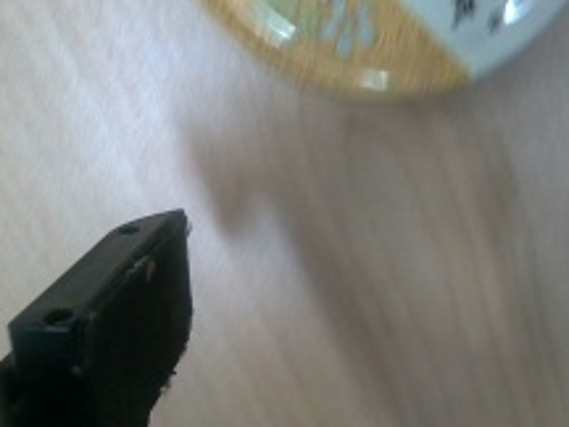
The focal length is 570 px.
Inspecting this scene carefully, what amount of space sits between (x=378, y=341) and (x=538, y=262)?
4.1cm

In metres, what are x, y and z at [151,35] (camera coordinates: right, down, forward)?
(-0.026, -0.035, 0.117)

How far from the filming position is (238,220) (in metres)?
0.13

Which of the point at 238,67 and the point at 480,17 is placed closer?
the point at 480,17

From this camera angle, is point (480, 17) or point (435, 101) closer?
point (480, 17)

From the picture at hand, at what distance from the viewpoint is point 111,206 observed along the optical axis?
12.9cm

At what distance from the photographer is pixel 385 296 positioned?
13.0 cm

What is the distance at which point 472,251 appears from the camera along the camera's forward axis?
0.12 meters

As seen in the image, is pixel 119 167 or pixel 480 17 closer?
pixel 480 17

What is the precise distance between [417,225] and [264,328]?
4.3 centimetres

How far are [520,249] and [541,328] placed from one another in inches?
0.84

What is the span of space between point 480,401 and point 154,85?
0.346 feet

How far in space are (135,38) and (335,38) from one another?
47 millimetres

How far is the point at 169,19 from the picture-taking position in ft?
0.38

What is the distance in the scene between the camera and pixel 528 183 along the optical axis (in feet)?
0.39

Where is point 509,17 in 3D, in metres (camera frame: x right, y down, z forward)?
(0.035, -0.030, 0.086)

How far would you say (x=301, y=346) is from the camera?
5.35 inches

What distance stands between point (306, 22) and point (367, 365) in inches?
3.25

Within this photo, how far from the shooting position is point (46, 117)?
0.408ft

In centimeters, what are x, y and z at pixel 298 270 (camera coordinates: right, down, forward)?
(0.4, 1.3, 13.0)

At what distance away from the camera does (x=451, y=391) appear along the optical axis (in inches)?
5.37
